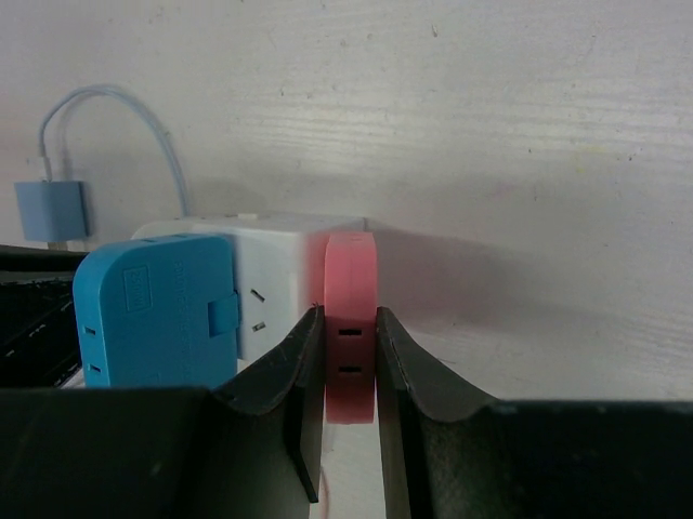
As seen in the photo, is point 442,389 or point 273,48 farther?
point 273,48

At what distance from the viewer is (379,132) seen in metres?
0.197

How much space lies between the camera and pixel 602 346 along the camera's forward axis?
0.173 meters

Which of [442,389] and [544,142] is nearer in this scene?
[442,389]

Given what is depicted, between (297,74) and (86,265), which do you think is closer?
(86,265)

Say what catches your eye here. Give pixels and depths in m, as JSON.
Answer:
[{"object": "pink flat plug", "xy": [350, 276], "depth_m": 0.132}]

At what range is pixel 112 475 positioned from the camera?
0.100ft

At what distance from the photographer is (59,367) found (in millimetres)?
186

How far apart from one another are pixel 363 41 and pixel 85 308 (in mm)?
157

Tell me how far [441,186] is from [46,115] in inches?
11.75

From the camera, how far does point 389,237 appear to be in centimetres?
20.6

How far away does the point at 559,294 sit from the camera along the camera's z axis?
0.177 m

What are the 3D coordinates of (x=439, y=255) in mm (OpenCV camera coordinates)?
(39, -5, 196)

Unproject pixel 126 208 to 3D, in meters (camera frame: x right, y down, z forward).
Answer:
(-0.155, -0.040, 0.287)

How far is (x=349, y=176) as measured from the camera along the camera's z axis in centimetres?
20.9

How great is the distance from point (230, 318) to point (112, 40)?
0.707 feet

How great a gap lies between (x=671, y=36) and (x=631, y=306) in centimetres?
9.7

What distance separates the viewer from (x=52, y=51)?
0.949ft
